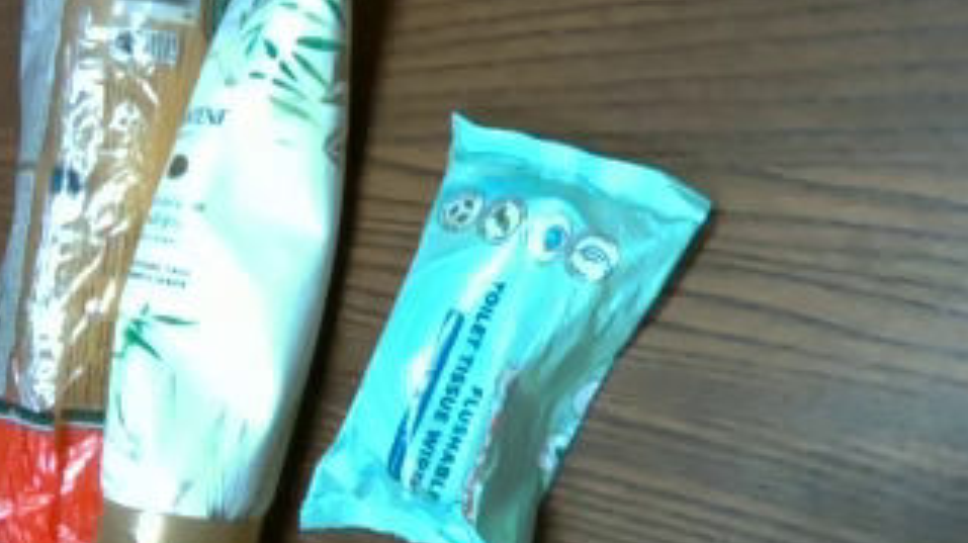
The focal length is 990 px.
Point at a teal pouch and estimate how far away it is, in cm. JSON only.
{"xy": [499, 350], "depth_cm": 26.3}
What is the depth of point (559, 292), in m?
0.26
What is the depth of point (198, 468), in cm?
28.8
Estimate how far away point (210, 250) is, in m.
0.30
